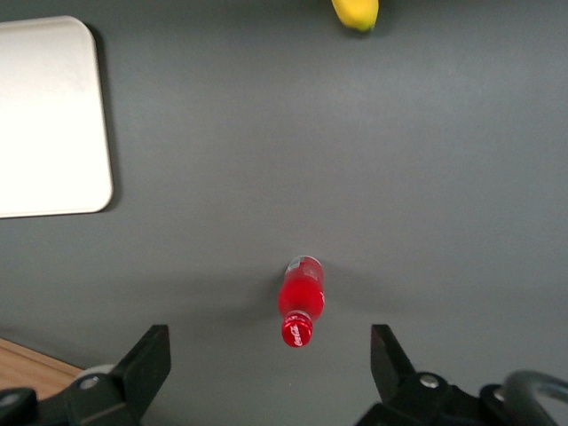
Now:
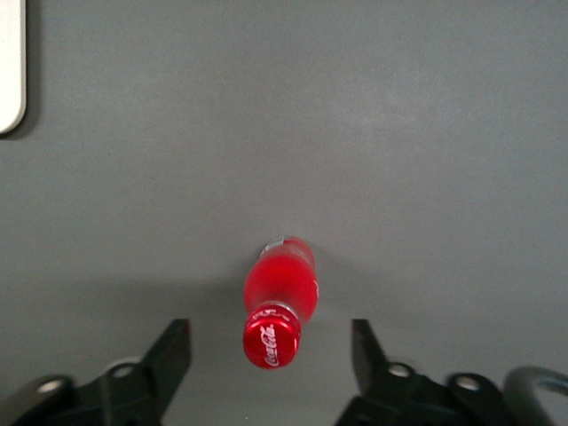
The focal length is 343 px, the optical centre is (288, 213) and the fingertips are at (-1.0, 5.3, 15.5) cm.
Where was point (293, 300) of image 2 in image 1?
[307, 308]
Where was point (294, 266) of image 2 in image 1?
[307, 285]
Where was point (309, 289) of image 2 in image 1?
[317, 299]
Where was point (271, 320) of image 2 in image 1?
[295, 321]
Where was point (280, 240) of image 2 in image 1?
[297, 261]
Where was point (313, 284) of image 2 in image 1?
[320, 295]
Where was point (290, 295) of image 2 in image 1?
[305, 305]
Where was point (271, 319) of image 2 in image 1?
[295, 321]
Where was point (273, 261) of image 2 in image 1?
[294, 282]
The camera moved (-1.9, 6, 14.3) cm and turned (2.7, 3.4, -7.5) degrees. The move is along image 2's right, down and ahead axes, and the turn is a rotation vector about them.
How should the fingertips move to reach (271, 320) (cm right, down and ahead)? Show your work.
In image 1: (295, 321)
Lens distortion: small, but the point shifts too little to triangulate reliably
Depth ≈ 17.3 cm
Right of the camera = (x - centre x) × depth / focal length = (271 - 288) × 17.3 / 343 = -0.9 cm
Down from the camera = (y - centre y) × depth / focal length = (320 - 213) × 17.3 / 343 = 5.4 cm
Offset = (right, down, depth) - fingertips = (-0.9, 5.4, 17.3) - (-1.0, 5.3, 15.5) = (0.1, 0.1, 1.8) cm
If I closed now, would that point be between the fingertips? no
